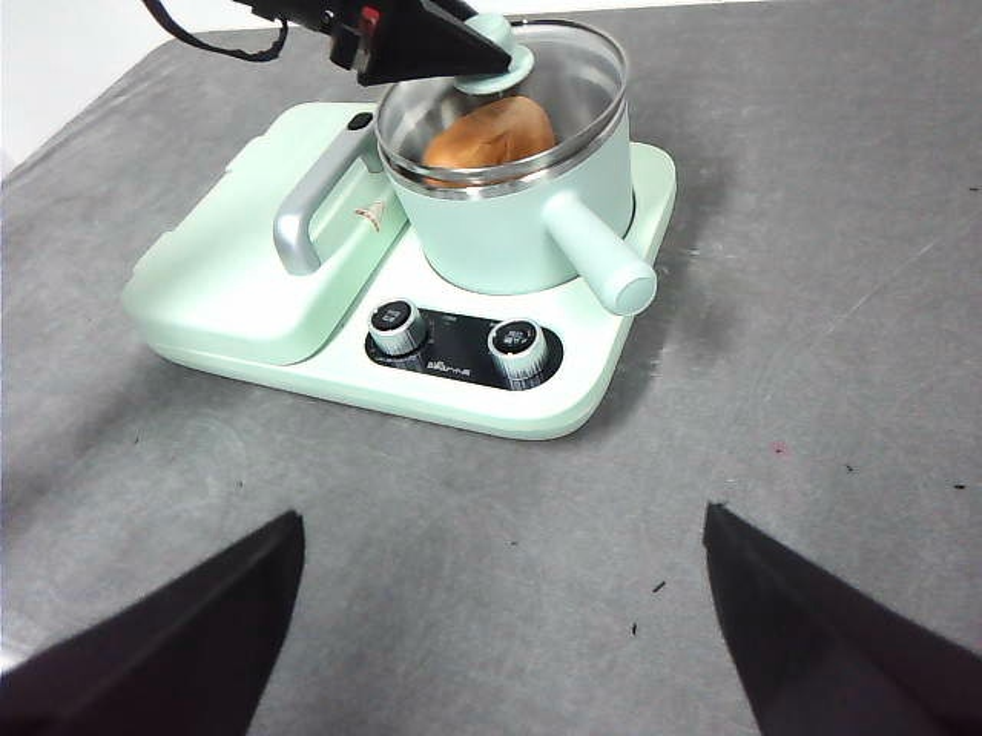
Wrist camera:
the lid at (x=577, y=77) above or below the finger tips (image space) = above
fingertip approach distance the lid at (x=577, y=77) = 377 mm
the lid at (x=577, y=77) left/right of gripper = right
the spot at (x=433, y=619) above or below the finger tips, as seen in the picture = below
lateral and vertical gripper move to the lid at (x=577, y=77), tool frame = 48 mm right, then 84 mm up
